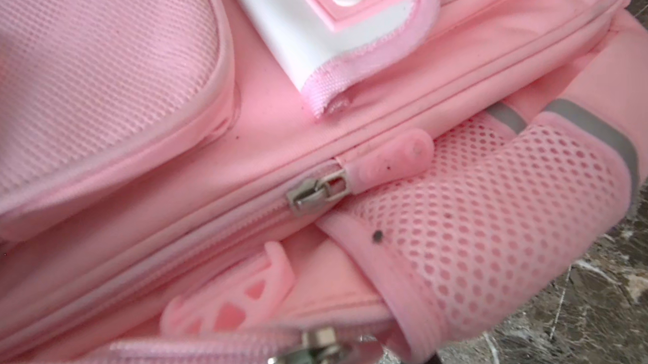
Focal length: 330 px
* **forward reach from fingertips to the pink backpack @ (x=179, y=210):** 1.3 cm
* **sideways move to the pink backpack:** Left: 4.8 cm
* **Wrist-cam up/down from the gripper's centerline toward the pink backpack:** Up
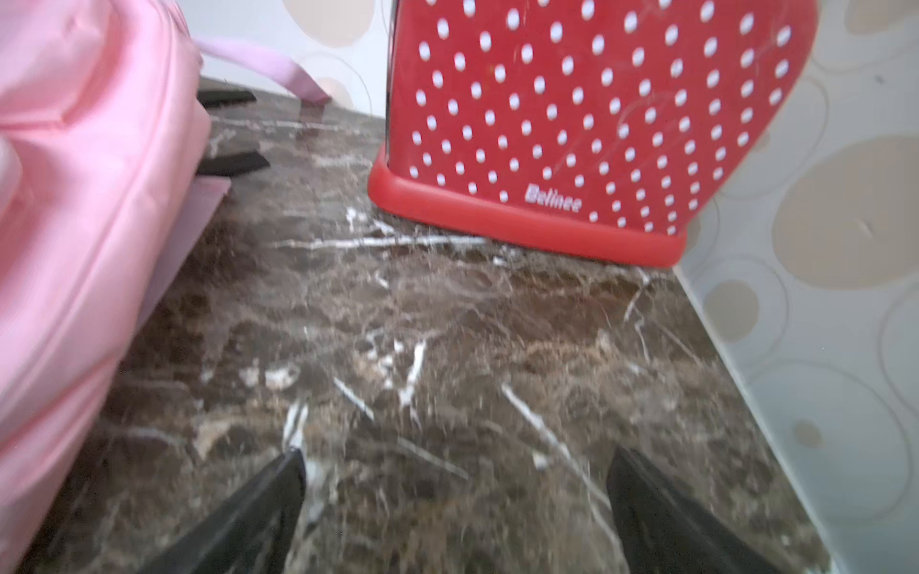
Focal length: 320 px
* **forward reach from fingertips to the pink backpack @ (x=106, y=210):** 7.0 cm
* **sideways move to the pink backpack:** Left: 14.8 cm
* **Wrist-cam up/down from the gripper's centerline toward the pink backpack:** Up
